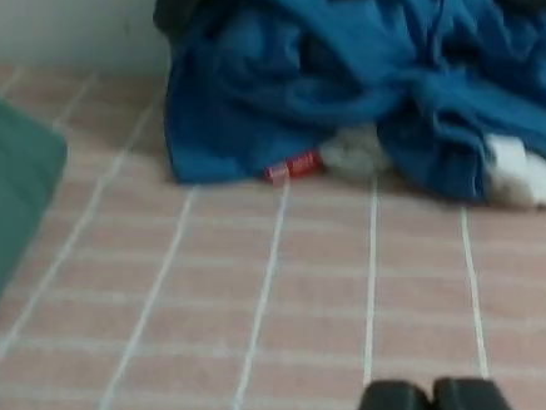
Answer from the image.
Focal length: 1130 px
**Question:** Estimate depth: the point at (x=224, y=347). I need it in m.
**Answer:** around 0.470 m

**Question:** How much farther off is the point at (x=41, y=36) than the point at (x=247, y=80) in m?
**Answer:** around 0.192 m

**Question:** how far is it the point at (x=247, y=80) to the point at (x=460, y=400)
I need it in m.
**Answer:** around 0.521 m

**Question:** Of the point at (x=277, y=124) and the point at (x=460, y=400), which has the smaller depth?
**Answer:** the point at (x=460, y=400)

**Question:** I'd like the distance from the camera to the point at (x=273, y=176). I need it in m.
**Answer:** around 0.634 m

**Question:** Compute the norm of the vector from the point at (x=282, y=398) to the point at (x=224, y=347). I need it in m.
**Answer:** around 0.043 m

